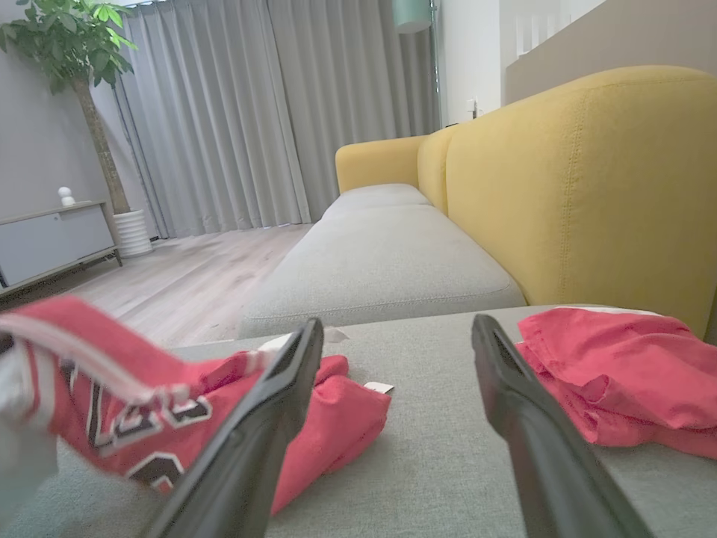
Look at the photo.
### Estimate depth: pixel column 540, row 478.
0.06 meters

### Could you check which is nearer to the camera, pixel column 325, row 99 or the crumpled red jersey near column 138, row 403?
the crumpled red jersey near column 138, row 403

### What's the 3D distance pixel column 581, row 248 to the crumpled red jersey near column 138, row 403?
0.62 meters

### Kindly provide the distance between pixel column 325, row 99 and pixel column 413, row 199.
2.18 meters

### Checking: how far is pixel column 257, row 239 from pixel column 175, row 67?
1.76 meters

